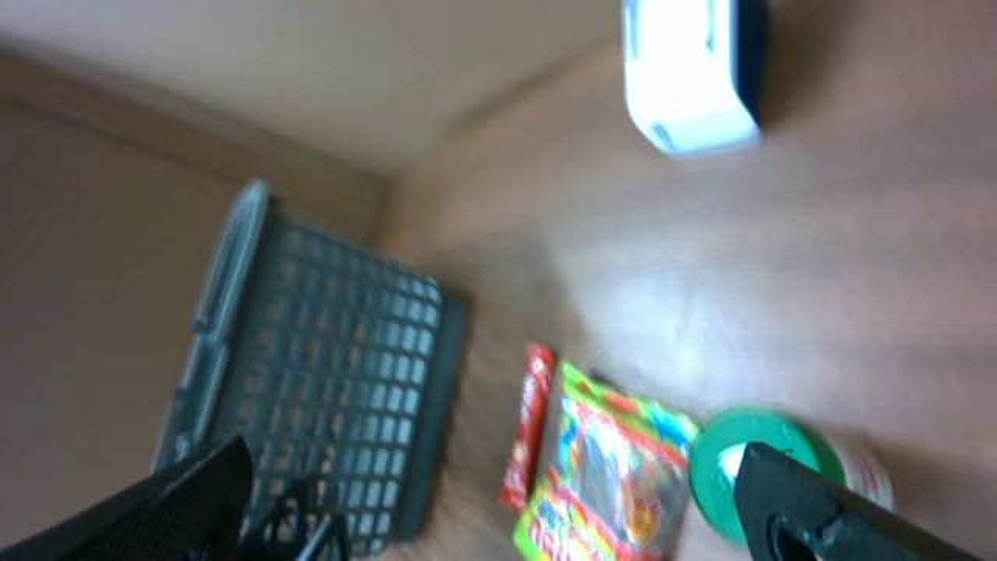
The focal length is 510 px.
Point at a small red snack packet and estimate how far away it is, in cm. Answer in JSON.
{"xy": [517, 483], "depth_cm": 47.6}
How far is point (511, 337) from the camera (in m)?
0.567
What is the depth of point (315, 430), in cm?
53.4
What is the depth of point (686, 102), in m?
0.372
